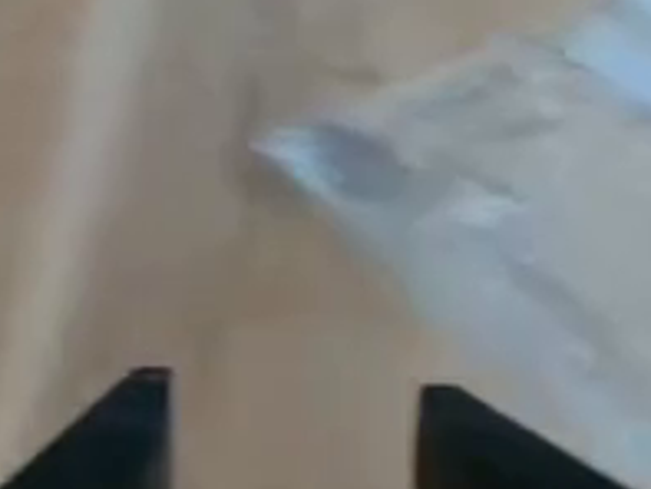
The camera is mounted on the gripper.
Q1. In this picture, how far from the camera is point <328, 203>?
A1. 261 mm

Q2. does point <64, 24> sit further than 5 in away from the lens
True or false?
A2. true

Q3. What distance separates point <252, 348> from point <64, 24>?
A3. 120 mm

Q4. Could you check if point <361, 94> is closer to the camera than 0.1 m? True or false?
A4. false

